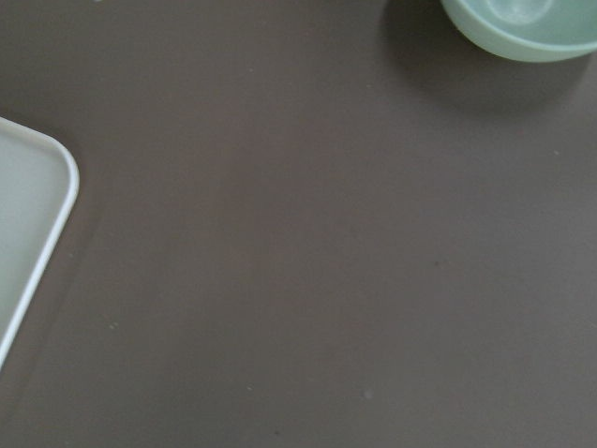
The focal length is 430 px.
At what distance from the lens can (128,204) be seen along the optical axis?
0.962 ft

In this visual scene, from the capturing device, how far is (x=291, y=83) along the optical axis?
0.951 ft

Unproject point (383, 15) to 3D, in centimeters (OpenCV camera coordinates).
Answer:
(5.7, -13.9, 28.8)

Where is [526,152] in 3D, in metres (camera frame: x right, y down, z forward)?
(0.144, -0.045, 0.272)

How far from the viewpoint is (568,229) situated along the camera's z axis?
0.266 m

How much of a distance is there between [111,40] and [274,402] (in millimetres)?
270

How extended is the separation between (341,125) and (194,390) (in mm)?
197

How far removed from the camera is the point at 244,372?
27.7cm

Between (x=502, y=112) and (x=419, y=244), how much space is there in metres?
0.099

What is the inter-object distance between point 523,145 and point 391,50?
0.105 meters

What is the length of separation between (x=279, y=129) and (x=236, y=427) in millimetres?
194

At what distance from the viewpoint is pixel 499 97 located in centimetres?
27.6

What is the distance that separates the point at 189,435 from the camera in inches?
10.92

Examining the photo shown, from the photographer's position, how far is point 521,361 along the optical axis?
0.262 meters

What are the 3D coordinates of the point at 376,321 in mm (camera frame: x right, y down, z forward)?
(49, 62, 272)

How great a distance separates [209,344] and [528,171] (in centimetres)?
23.0

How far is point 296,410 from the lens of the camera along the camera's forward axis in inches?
10.73

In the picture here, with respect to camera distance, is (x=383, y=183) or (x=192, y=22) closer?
(x=383, y=183)

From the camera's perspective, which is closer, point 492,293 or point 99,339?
point 492,293

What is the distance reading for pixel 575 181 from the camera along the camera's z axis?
10.55 inches

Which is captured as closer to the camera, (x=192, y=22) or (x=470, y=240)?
(x=470, y=240)
